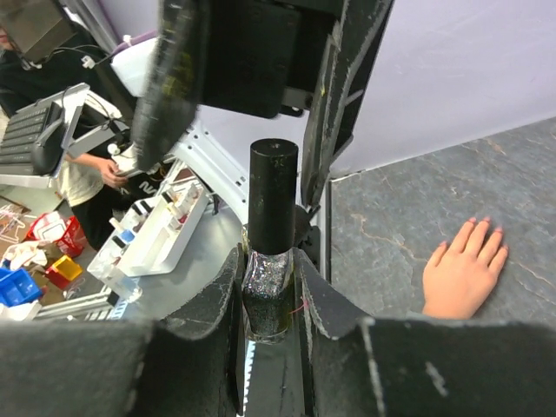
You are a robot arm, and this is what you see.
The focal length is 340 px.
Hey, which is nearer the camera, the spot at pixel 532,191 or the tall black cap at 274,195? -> tall black cap at 274,195
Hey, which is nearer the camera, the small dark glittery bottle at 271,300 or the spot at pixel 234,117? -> small dark glittery bottle at 271,300
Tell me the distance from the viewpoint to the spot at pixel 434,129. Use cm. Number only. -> 73.6
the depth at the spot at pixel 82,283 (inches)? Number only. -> 100.1
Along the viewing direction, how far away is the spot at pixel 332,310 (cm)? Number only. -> 8.6
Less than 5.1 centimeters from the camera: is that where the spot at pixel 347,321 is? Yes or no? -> no
